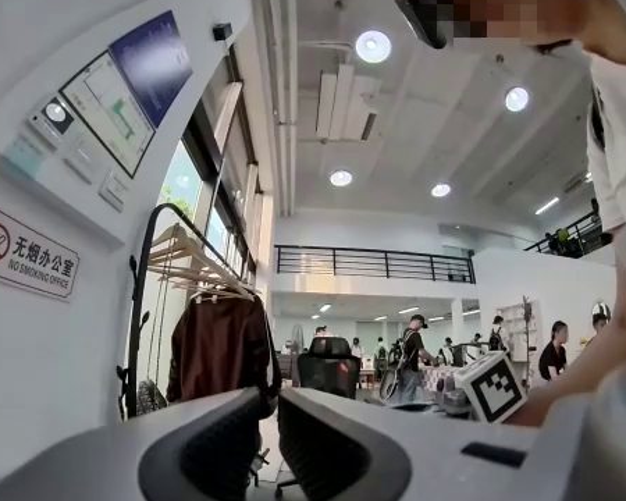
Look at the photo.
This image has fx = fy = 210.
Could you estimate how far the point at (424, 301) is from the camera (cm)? 592.5 cm
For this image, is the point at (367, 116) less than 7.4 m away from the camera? yes
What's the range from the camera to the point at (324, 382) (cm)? 151.4 cm
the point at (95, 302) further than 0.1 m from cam yes
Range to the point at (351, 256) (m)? 6.026 m
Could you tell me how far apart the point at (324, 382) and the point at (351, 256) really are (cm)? 469.6 cm
